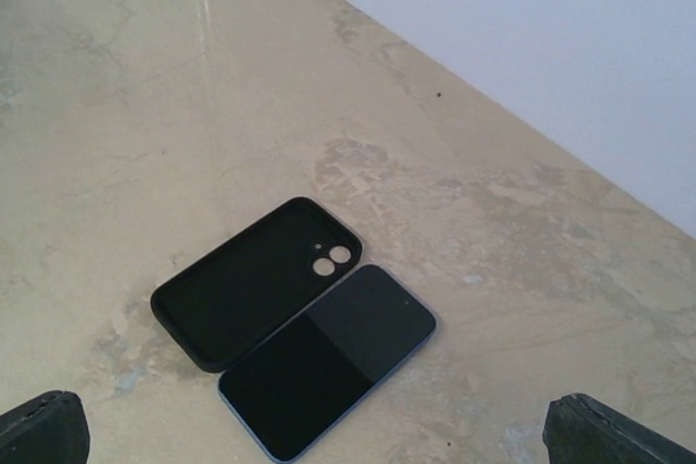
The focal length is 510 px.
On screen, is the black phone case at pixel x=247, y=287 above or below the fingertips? The black phone case at pixel x=247, y=287 appears above the fingertips in the photo.
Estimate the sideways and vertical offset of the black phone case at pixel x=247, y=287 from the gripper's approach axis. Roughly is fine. The gripper should go 2in left and 5in down.
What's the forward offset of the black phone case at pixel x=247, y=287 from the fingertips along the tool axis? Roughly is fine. 10in in the pointing direction.
